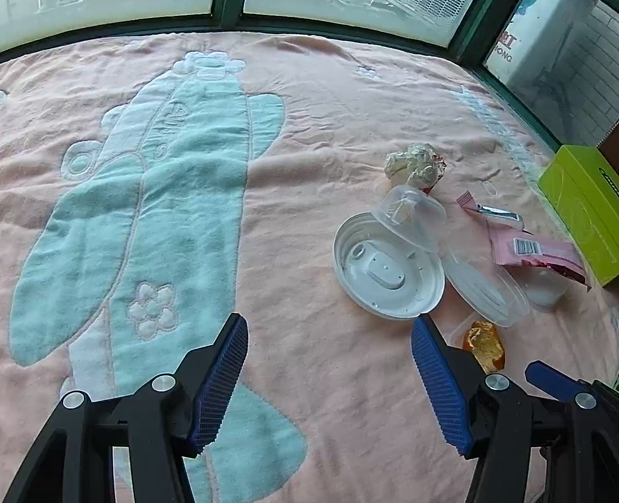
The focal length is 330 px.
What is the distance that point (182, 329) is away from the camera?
0.645 feet

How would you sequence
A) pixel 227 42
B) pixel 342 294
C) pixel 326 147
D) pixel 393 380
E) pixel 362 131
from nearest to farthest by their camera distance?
pixel 393 380 → pixel 342 294 → pixel 326 147 → pixel 362 131 → pixel 227 42

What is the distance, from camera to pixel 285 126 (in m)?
0.335

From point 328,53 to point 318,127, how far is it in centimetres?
23.6

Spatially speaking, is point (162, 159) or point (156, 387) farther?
point (162, 159)

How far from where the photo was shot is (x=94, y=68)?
32.4 centimetres

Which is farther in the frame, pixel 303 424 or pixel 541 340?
pixel 541 340

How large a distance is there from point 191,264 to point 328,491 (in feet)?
0.578

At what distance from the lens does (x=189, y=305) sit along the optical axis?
0.677 feet

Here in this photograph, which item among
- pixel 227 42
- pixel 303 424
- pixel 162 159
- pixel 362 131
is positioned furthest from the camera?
pixel 227 42

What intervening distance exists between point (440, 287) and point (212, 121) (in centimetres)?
27.2

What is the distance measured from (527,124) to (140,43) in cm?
80.6

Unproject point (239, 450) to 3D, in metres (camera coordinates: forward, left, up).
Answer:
(0.163, 0.042, -0.116)

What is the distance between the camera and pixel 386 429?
0.616ft

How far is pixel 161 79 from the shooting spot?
0.337 m

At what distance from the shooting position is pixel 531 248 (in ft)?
0.913

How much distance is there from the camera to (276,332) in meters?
0.211

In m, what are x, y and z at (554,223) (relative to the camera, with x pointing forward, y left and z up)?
(0.382, -0.360, 0.038)

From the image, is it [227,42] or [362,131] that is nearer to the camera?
[362,131]

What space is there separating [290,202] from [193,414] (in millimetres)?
221

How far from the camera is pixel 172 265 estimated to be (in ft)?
0.713

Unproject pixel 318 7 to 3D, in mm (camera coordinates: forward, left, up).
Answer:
(518, -10, 484)

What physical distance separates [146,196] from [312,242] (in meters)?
0.142
